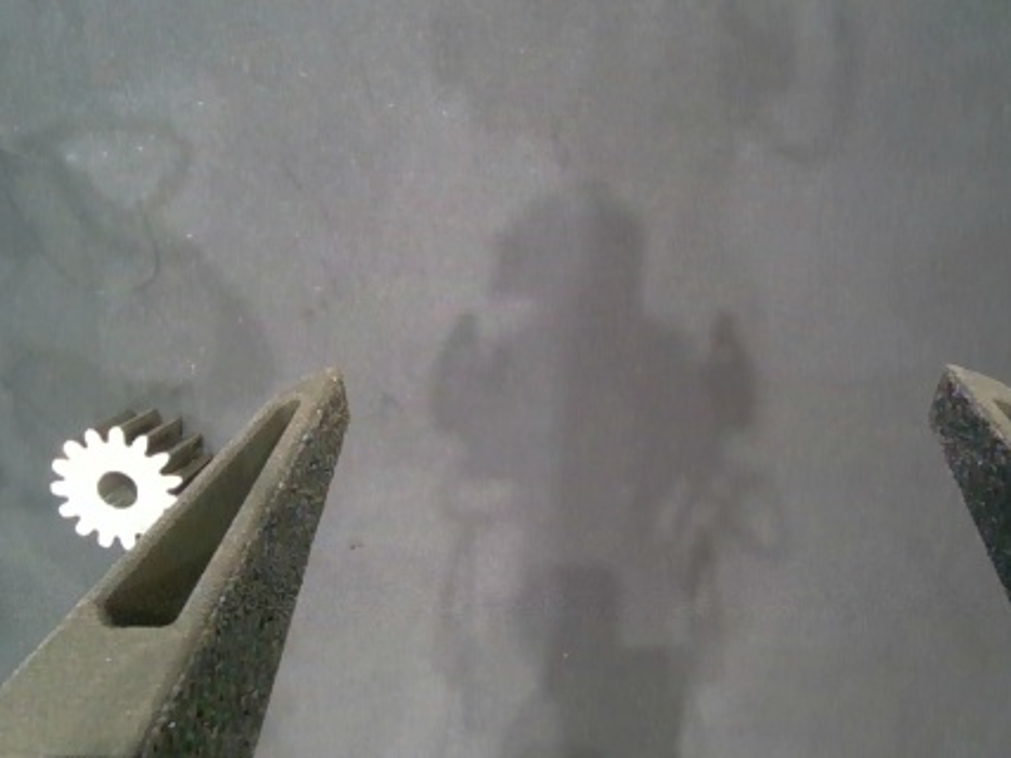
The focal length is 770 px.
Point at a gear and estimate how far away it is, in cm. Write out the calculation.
Pixel: (124, 474)
Endpoints: (76, 522), (164, 422)
Size in the image = √((164 - 76)² + (522 - 422)²) = 133 px
Real size ≈ 5.1 cm
Depth = focal length · real size / size in the image = 770 · 5.1 / 133 = 29.5 cm
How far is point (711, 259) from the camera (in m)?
0.309
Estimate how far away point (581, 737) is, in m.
0.368
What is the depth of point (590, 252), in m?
0.307
